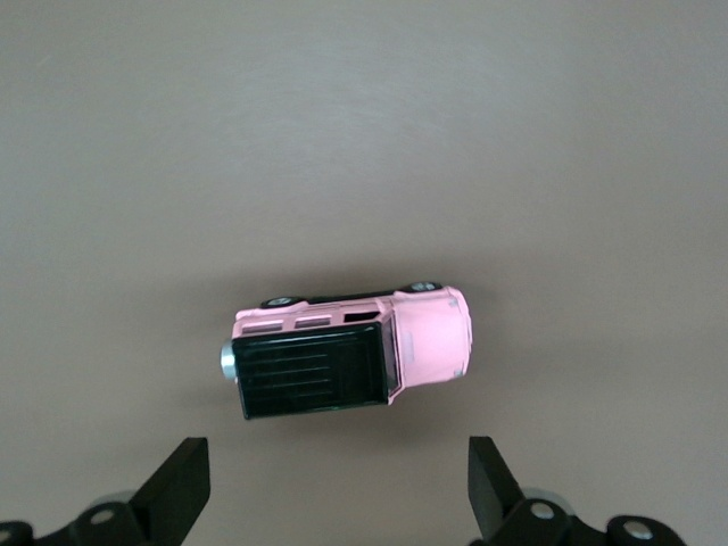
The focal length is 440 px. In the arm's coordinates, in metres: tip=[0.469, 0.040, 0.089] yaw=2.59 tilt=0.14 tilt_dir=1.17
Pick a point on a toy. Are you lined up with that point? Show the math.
Toy: pixel (352, 354)
Spot straight below the gripper: (343, 391)
Gap right in the picture ~ 0.005 m
Gap up in the picture ~ 0.018 m
Picture right, in the arm's axes = (cos(yaw), sin(yaw)) = (cos(2.59), sin(2.59)) = (-0.852, 0.524)
Picture up, in the arm's axes = (-sin(yaw), cos(yaw)) = (-0.524, -0.852)
Move = gap right * picture right + gap up * picture up = 0.005 * (-0.852, 0.524) + 0.018 * (-0.524, -0.852) = (-0.014, -0.013) m
Target = tip + move = (0.469, 0.040) + (-0.014, -0.013) = (0.455, 0.027) m
Distance to move = sqrt((-0.014)**2 + (-0.013)**2) = 0.019 m
Lined up (within 0.02 m)? 0.019 < 0.02, so yes
